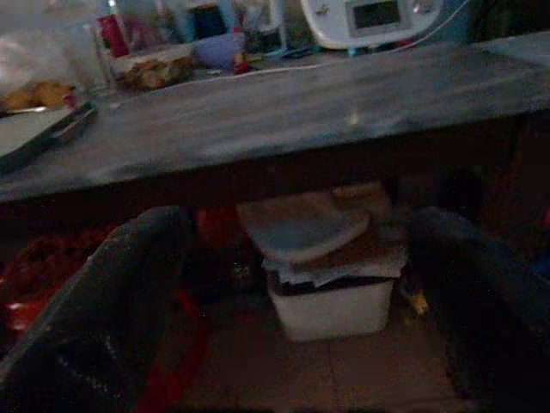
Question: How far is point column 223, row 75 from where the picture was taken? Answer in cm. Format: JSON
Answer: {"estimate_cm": 67.4}

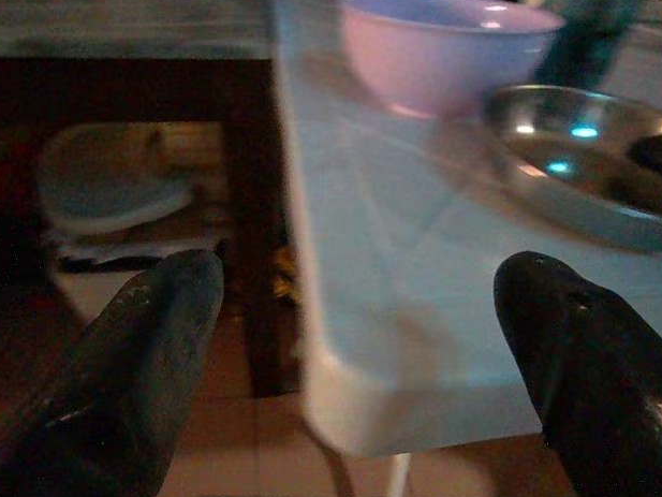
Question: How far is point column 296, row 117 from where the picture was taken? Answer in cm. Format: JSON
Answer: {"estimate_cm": 27.8}

